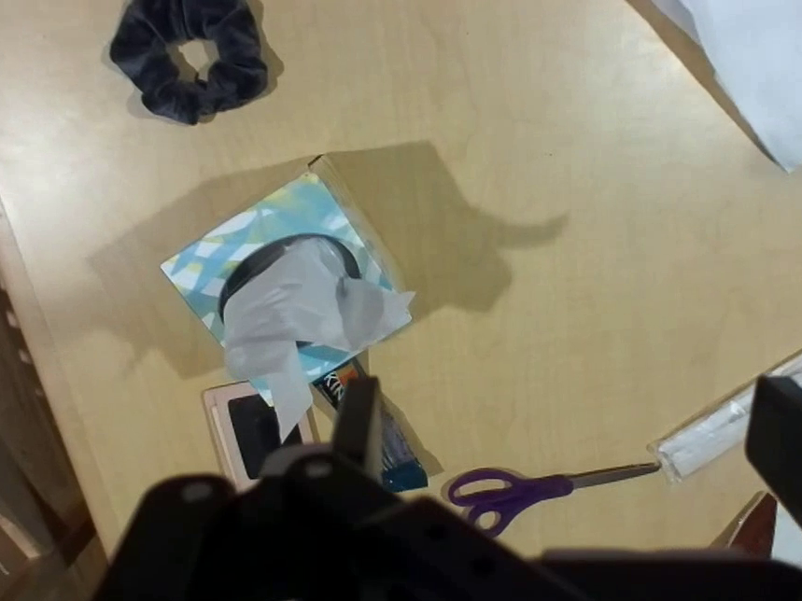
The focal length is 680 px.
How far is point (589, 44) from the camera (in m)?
0.519
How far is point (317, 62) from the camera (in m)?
0.503
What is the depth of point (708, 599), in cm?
8.8
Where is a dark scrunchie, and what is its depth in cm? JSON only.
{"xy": [169, 94], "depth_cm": 47.7}
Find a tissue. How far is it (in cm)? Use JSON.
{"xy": [302, 304], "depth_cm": 35.0}
